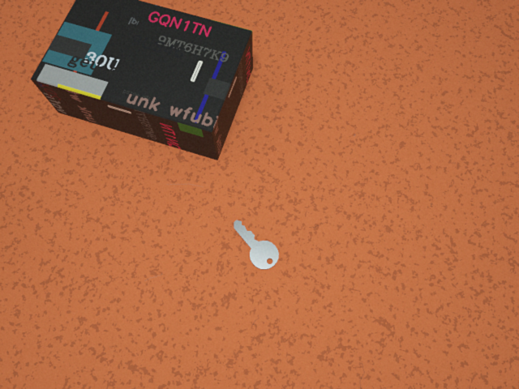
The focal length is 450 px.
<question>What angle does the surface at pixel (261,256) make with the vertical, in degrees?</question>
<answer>90 deg</answer>
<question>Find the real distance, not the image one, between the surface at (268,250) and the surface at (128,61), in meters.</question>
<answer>0.153 m</answer>
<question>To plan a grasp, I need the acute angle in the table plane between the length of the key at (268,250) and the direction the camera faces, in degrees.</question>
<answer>50 deg</answer>
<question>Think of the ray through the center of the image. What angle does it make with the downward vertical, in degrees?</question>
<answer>19 deg</answer>
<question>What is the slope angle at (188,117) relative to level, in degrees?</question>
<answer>0 deg</answer>
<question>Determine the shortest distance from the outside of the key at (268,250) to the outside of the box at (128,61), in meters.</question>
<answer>0.046 m</answer>
